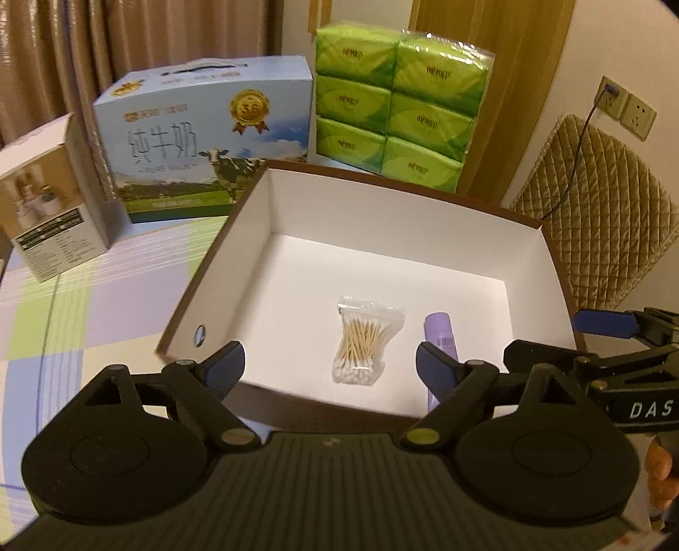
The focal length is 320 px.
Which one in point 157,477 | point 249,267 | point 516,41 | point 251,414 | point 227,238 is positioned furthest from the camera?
point 516,41

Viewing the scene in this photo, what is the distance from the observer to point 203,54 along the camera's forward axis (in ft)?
2.994

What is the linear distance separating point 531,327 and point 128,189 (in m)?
0.547

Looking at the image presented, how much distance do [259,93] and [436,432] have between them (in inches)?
14.06

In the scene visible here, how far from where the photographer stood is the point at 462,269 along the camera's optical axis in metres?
0.404

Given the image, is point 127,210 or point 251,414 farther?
point 127,210

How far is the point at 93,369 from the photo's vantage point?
267 millimetres

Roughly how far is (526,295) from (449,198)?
156 mm

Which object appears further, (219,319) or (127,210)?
(127,210)

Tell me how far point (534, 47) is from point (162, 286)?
88.2cm

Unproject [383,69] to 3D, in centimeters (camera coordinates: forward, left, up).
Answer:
(38.7, -7.4, 29.0)

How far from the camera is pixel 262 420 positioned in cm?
24.8

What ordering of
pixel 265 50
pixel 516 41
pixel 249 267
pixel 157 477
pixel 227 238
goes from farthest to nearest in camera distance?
pixel 265 50 > pixel 516 41 > pixel 249 267 > pixel 227 238 > pixel 157 477

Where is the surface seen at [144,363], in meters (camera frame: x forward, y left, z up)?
(0.286, 0.200, -0.099)

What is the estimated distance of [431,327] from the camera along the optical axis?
0.323 m

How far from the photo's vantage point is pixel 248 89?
304mm

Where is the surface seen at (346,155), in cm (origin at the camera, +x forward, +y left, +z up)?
(53.5, -2.7, 20.3)

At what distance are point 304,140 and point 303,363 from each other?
261 millimetres

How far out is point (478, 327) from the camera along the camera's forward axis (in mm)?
356

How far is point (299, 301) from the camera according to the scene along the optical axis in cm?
35.8

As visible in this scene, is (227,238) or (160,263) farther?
(160,263)

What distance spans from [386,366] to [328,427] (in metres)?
0.118

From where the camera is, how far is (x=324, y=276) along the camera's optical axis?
1.262ft
